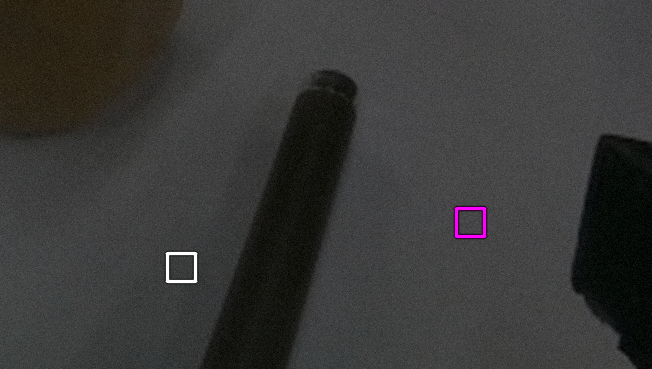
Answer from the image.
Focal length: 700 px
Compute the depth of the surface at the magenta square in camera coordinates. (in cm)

22.1 cm

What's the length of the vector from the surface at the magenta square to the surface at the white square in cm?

8.9 cm

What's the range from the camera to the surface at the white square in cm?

18.1 cm

